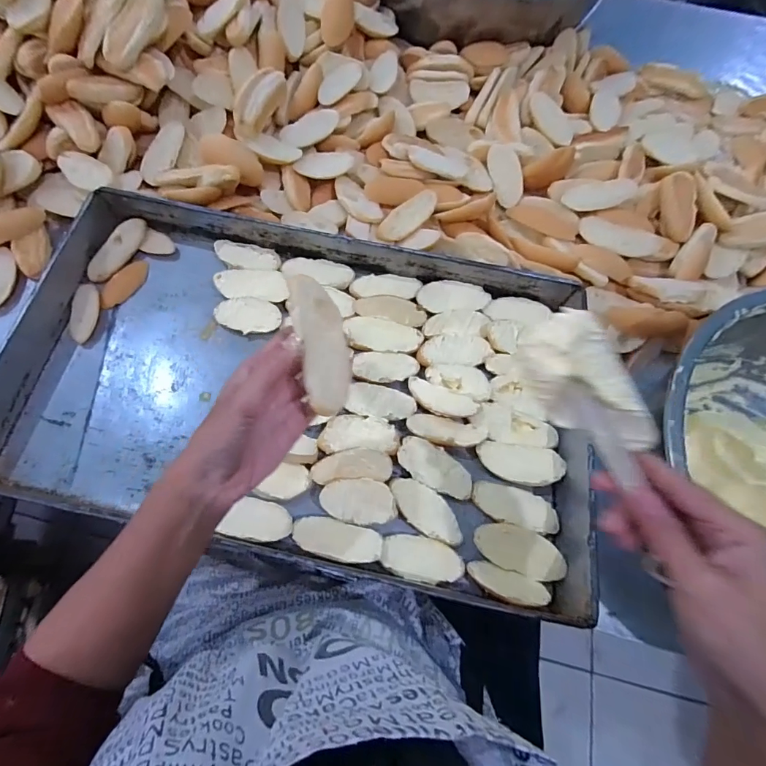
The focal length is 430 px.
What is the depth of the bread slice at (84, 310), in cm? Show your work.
Endpoints: (89, 283), (79, 344)
Real span: about 7.7 cm
Span in pixels = sqrt((89 - 79)^2 + (344 - 283)^2) = 62 px
Distance = focal length * real span / span in pixels = 430 * 7.7 / 62 = 53.4 cm
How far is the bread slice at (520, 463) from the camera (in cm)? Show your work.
Endpoints: (478, 459), (565, 471)
Real span: about 9.5 cm
Span in pixels = sqrt((565 - 478)^2 + (471 - 459)^2) = 88 px
Distance = focal length * real span / span in pixels = 430 * 9.5 / 88 = 46.4 cm
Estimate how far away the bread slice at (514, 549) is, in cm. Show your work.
Endpoints: (474, 535), (566, 566)
Real span: about 9.8 cm
Span in pixels = sqrt((566 - 474)^2 + (566 - 535)^2) = 97 px
Distance = focal length * real span / span in pixels = 430 * 9.8 / 97 = 43.4 cm
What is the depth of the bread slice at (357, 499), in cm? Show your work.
Endpoints: (318, 502), (394, 502)
Real span: about 7.9 cm
Span in pixels = 394 - 318 = 76 px
Distance = focal length * real span / span in pixels = 430 * 7.9 / 76 = 44.7 cm
